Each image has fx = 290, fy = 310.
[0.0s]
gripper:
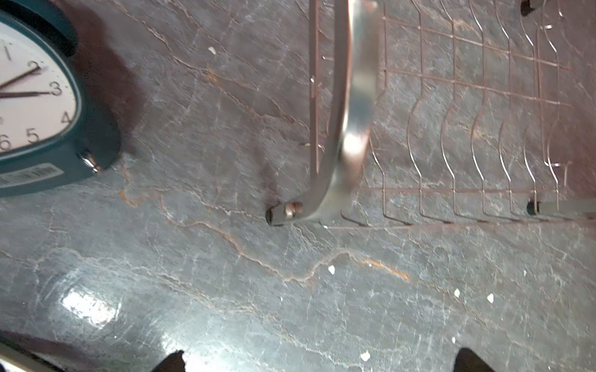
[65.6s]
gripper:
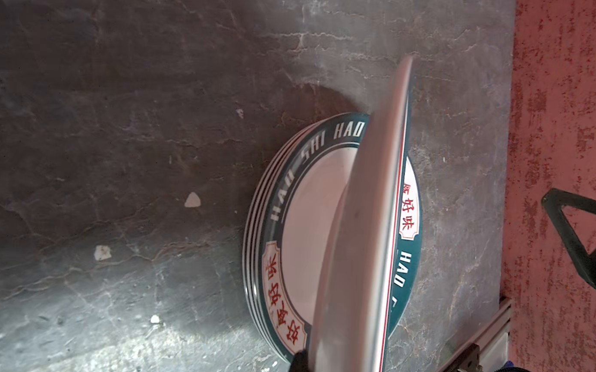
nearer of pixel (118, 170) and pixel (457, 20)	pixel (118, 170)
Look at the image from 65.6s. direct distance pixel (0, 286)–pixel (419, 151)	343 mm
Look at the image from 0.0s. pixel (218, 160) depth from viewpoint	227 mm
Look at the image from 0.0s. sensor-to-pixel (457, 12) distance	313 mm
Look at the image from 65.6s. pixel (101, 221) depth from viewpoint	148 mm
